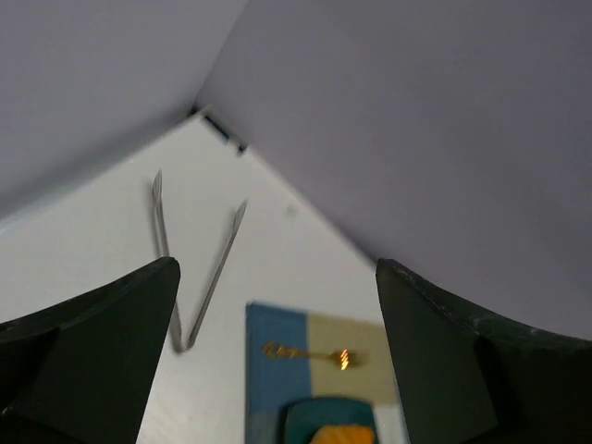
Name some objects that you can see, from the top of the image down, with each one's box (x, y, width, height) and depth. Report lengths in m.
blue and beige placemat: [246, 303, 152, 141], 0.533 m
gold fork: [263, 342, 103, 28], 0.630 m
teal plate: [284, 397, 95, 47], 0.513 m

